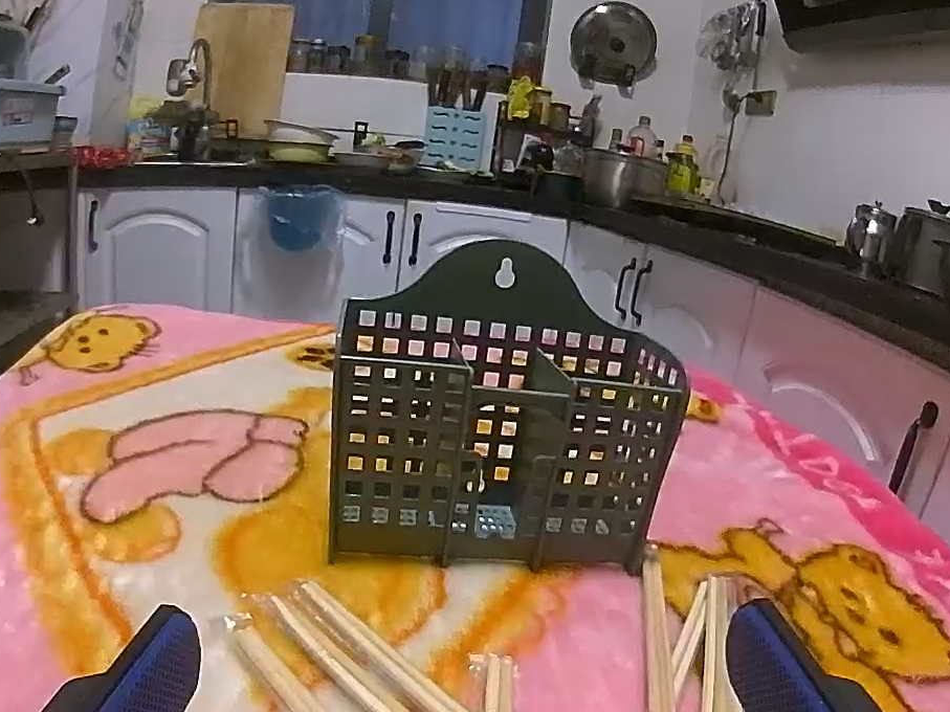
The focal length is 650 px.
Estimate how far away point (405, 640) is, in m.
0.278
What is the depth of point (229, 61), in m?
1.687
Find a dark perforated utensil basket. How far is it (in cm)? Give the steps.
Location: (450, 419)
Edge pixels: (333, 397), (684, 410)
Size in pixels = sqrt((684 - 333)**2 + (410 - 397)**2) = 351 px
Physical size ~ 17.6 cm
Depth = focal length * physical size / size in pixels = 650 * 17.6 / 351 = 32.6 cm
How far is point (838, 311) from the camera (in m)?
0.626
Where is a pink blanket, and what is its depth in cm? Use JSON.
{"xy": [153, 457], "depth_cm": 39.9}
